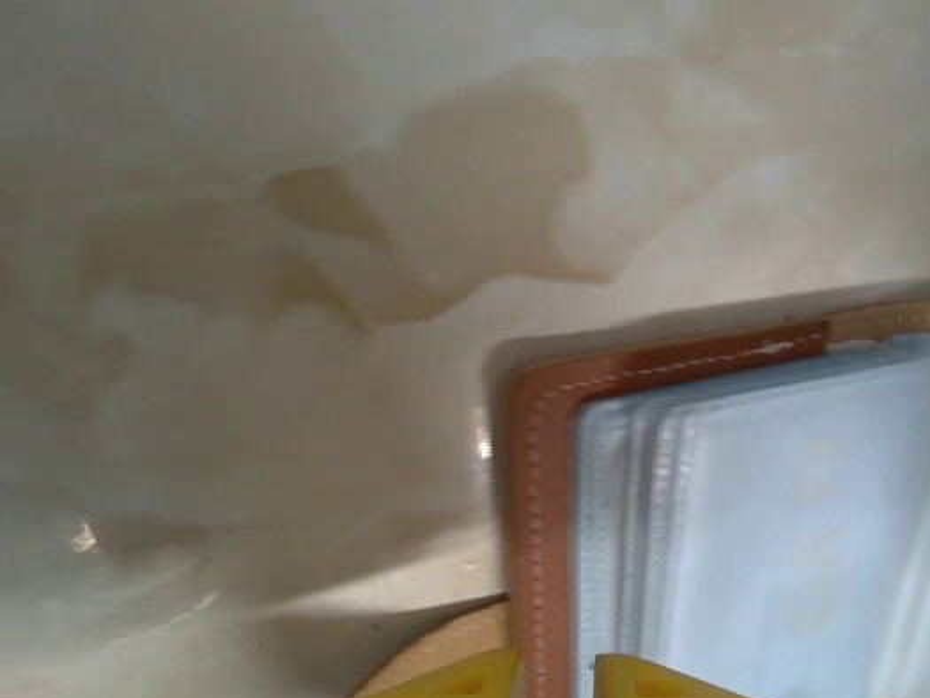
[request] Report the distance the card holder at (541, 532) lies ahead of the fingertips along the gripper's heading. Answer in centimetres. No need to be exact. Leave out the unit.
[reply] 2
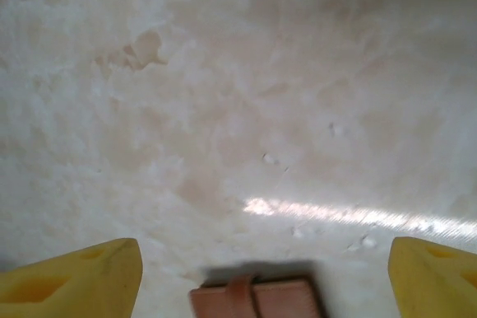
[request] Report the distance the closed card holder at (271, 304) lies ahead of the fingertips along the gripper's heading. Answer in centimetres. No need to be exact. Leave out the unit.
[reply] 8
